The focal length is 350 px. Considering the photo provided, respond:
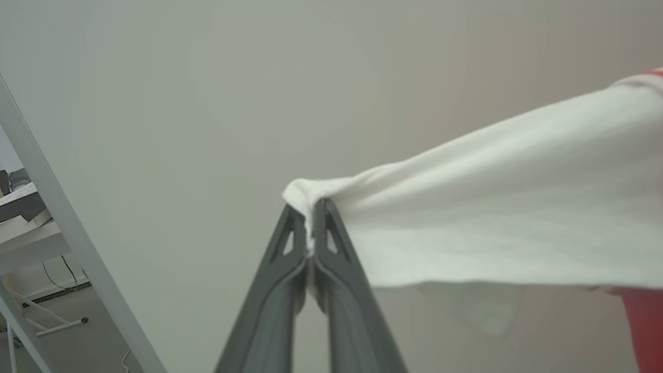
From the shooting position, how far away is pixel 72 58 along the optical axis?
0.240 m

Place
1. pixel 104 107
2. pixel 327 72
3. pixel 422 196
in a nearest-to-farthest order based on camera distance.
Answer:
pixel 422 196 < pixel 104 107 < pixel 327 72

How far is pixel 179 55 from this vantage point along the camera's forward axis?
26.0 cm

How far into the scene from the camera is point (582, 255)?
0.130 meters

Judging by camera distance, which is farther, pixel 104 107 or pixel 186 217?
pixel 186 217

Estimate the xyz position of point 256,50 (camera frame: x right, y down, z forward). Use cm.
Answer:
(-6.2, -11.2, 28.1)

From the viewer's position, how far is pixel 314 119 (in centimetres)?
31.1

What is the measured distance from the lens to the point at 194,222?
1.054 ft

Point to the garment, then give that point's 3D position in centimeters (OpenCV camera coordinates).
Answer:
(523,219), at (6.6, 1.1, 12.7)

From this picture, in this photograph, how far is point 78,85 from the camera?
23.8cm

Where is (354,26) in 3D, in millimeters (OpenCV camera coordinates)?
(19, -134, 293)

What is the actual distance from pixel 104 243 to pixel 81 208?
34 millimetres

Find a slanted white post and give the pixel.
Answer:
[24, 155]

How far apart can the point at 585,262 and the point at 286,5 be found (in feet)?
0.854

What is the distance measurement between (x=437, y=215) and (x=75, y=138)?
0.276 meters

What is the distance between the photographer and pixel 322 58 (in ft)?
0.969

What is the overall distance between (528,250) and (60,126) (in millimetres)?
319

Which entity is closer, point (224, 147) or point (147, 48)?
point (147, 48)

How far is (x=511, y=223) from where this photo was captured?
4.98 inches
